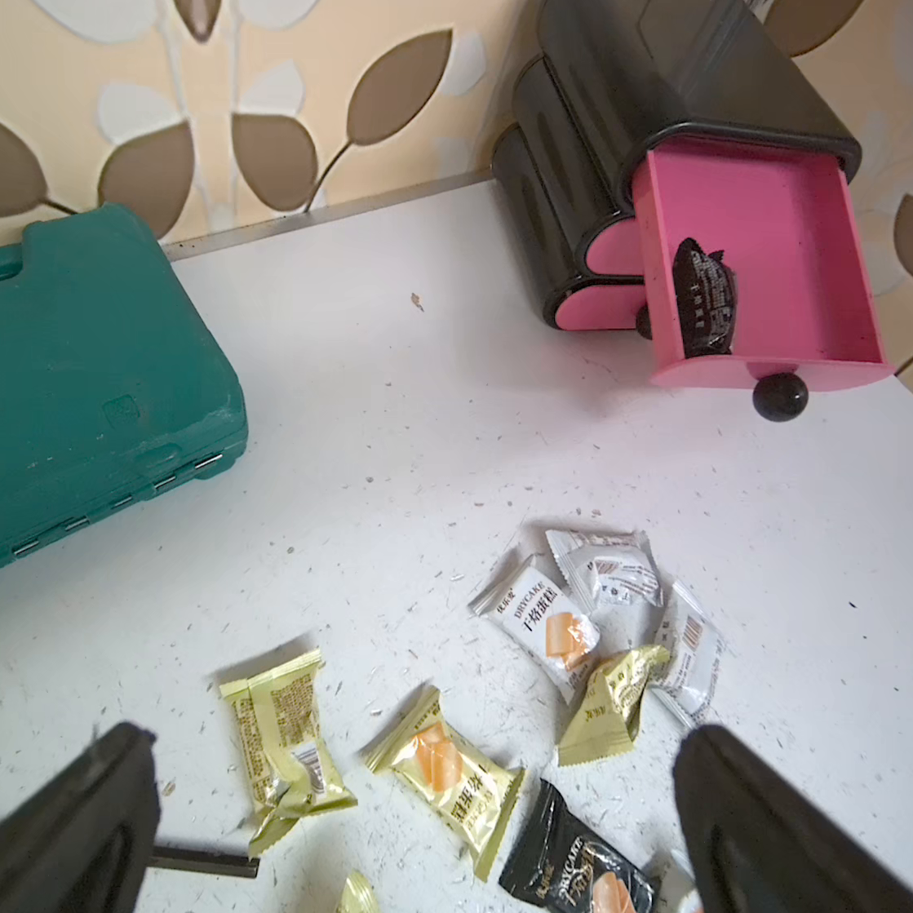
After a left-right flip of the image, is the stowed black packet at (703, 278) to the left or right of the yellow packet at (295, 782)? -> Left.
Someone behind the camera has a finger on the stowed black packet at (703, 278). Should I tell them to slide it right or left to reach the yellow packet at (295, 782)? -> Left.
